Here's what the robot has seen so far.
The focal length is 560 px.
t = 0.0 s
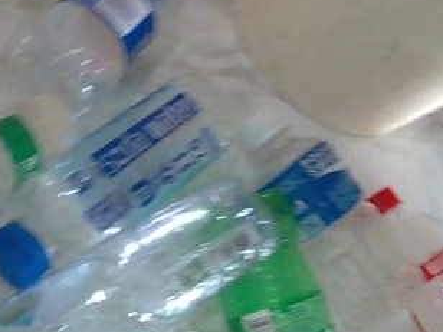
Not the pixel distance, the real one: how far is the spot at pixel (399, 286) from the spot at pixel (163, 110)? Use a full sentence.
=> The distance from the spot at pixel (399, 286) to the spot at pixel (163, 110) is 23 cm.
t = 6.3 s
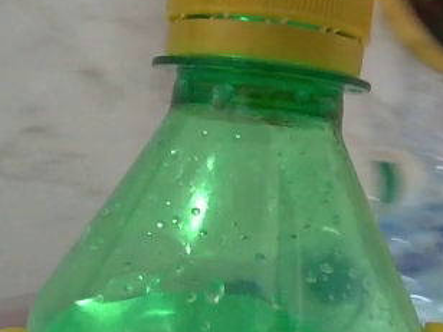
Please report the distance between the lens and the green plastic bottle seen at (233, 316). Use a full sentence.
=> Relative to the camera, the green plastic bottle seen at (233, 316) sits at a depth of 7 cm.
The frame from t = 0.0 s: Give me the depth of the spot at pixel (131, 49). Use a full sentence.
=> The spot at pixel (131, 49) appears at a camera distance of 34 cm.
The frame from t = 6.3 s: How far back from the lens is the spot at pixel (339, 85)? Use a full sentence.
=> Seen from the camera, the spot at pixel (339, 85) lies at a depth of 8 cm.
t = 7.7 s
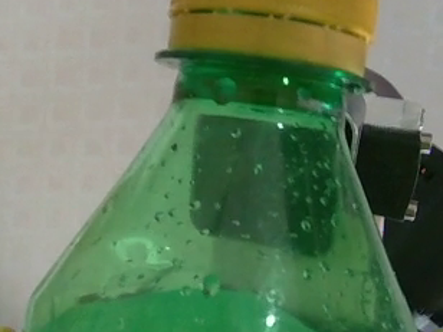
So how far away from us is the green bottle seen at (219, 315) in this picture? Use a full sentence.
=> Relative to the camera, the green bottle seen at (219, 315) sits at a depth of 8 cm.
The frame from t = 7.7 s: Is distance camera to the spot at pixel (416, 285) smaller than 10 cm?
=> No
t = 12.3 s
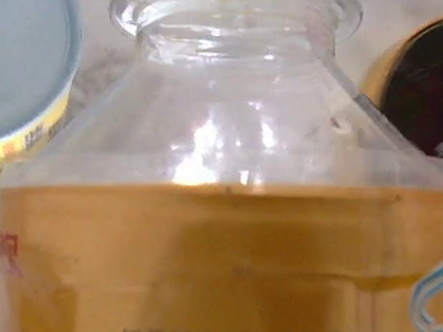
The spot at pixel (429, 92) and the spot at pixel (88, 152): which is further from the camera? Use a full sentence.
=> Between the spot at pixel (88, 152) and the spot at pixel (429, 92), the one that lies farther from the camera is the spot at pixel (429, 92).
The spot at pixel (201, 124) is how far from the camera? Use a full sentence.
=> The spot at pixel (201, 124) lies at roughly 7 cm from the camera.
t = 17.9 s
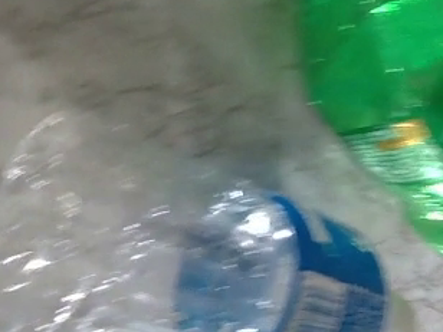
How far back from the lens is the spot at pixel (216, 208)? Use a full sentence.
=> The image puts the spot at pixel (216, 208) at a depth of 21 cm.
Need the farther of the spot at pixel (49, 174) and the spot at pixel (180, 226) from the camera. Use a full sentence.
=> Of the spot at pixel (49, 174) and the spot at pixel (180, 226), the camera is farther from the spot at pixel (180, 226).
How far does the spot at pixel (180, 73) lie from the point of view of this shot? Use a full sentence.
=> From where the picture was taken, the spot at pixel (180, 73) is about 18 cm away.
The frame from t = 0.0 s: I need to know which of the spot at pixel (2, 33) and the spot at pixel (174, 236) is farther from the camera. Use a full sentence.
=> Of the spot at pixel (2, 33) and the spot at pixel (174, 236), the one farther from the camera is the spot at pixel (2, 33).
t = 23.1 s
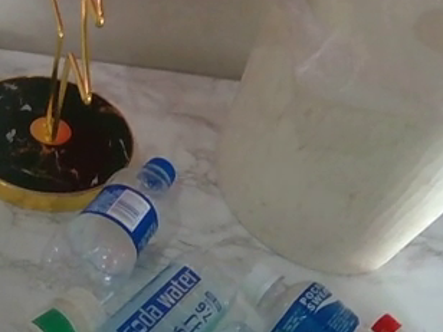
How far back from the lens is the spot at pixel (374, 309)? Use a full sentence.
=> The spot at pixel (374, 309) sits 52 cm from the camera.
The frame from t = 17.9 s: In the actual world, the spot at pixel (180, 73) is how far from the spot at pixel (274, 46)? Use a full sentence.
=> From the spot at pixel (180, 73) to the spot at pixel (274, 46) it is 4 cm.
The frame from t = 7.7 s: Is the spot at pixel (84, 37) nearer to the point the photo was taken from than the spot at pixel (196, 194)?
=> No
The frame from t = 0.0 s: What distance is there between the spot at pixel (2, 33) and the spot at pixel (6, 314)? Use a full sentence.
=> The real-world distance between the spot at pixel (2, 33) and the spot at pixel (6, 314) is approximately 18 cm.
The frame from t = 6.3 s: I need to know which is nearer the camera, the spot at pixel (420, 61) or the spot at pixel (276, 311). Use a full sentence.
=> Between the spot at pixel (420, 61) and the spot at pixel (276, 311), the lens is nearest to the spot at pixel (276, 311).
